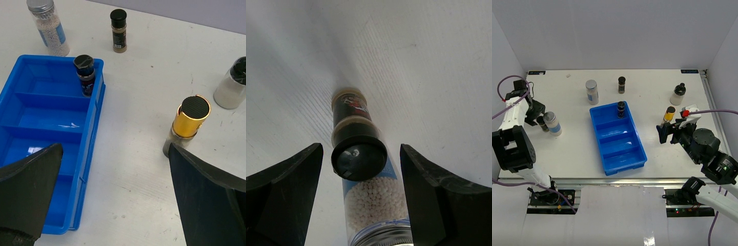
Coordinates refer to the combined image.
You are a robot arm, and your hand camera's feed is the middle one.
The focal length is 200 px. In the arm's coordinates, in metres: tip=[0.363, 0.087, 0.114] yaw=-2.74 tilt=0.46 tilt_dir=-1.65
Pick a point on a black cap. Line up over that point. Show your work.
Black cap: at (360, 161)
Spot straight below the gripper: (360, 147)
Gap right in the picture ≈ -0.003 m
Gap up in the picture ≈ -0.001 m
Picture right, in the arm's axes = (cos(yaw), sin(yaw)) = (cos(-2.74), sin(-2.74)) = (-0.920, -0.391)
Picture up, in the arm's axes = (-sin(yaw), cos(yaw)) = (0.391, -0.920)
Move = gap right × picture right + gap up × picture up = -0.003 × (-0.920, -0.391) + (-0.001) × (0.391, -0.920) = (0.002, 0.002) m
Target = tip + move = (0.363, 0.087) + (0.002, 0.002) = (0.365, 0.089) m
Length of the move = √(0.002² + 0.002²) = 0.003 m
Already lined up (within 0.02 m)? 0.003 < 0.02, so yes
